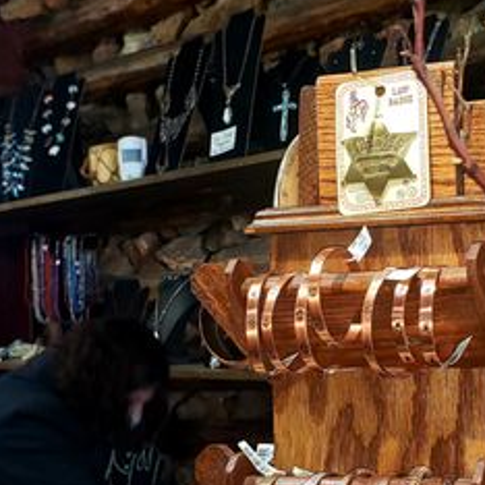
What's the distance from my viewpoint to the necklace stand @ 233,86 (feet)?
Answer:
12.4 feet.
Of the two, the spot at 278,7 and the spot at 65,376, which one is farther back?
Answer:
The spot at 278,7.
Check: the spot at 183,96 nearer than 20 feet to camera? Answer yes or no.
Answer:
Yes.
